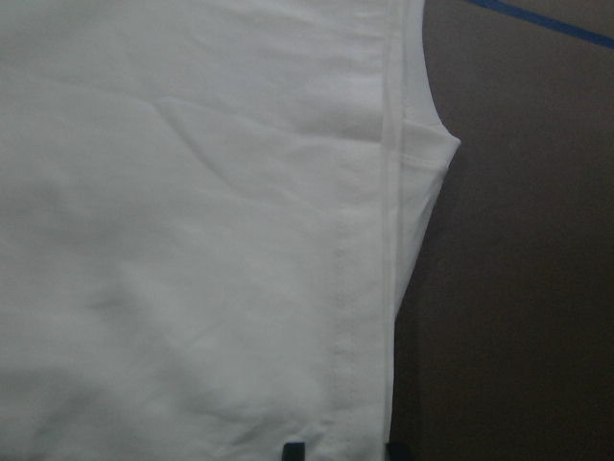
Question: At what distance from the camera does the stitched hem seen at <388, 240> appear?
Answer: approximately 0.212 m

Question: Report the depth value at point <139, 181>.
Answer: approximately 0.191 m

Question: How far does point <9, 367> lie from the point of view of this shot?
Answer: approximately 0.151 m

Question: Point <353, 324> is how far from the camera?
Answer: approximately 0.192 m

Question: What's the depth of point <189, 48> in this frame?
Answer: approximately 0.223 m

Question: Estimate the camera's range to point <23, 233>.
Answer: approximately 0.170 m

